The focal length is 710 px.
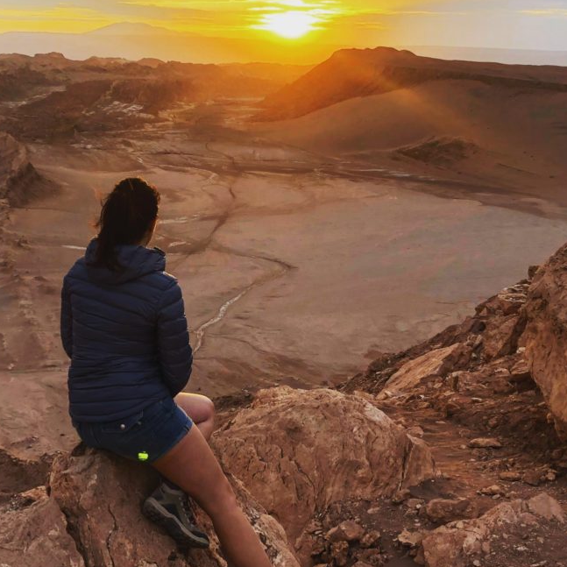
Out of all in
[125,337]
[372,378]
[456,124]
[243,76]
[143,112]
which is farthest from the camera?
[243,76]

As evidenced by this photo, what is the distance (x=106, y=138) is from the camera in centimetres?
3304

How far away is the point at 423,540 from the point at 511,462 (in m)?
1.28

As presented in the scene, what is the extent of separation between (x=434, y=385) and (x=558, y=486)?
8.49ft

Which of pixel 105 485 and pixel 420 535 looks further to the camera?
pixel 420 535

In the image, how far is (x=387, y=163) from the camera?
1178 inches

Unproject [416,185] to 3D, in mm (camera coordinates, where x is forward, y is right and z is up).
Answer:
(26030, 4794, 3569)

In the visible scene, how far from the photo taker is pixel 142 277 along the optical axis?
249cm

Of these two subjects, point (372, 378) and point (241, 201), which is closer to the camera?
point (372, 378)

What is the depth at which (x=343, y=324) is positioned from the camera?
44.9ft

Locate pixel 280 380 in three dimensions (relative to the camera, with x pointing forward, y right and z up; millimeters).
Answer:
(11072, -51, -1491)

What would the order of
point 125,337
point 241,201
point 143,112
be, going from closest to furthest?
point 125,337, point 241,201, point 143,112

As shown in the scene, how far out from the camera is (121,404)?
2.52 metres

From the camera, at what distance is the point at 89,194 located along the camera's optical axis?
2245 cm

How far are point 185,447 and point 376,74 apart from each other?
41830 mm

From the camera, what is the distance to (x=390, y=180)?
26625mm

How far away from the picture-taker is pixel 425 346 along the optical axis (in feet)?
30.9

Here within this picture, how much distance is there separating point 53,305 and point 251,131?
26.8m

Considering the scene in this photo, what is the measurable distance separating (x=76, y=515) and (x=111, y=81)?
51953mm

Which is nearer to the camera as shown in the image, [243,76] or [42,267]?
[42,267]

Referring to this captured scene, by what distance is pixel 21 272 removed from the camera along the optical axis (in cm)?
1476

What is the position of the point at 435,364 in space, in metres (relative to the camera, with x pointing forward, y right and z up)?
(7.58, 1.56, -0.83)

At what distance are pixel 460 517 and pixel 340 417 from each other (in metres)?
0.93
